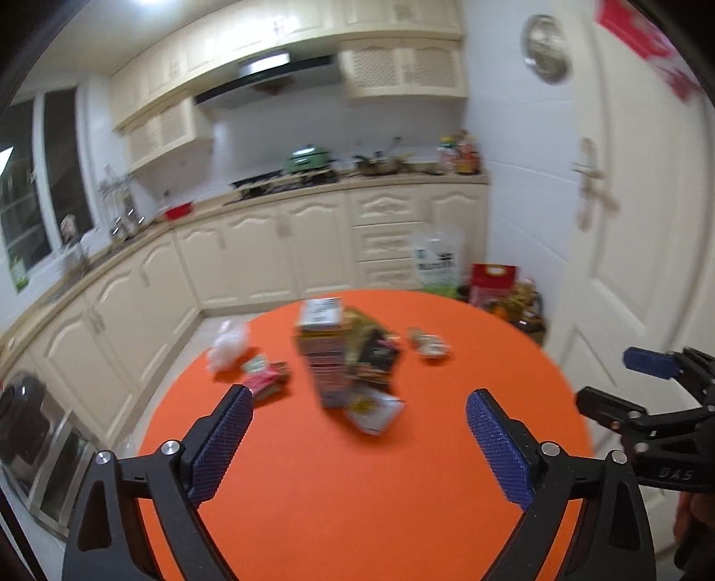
Input: How far away from the viewer does the point at (479, 465) sit?
Output: 9.3 in.
Input: The point at (466, 151) is how far from the camera?
Output: 56.8 in.
Input: The point at (425, 548) and the point at (247, 483): distance?
Output: 7.5 in.
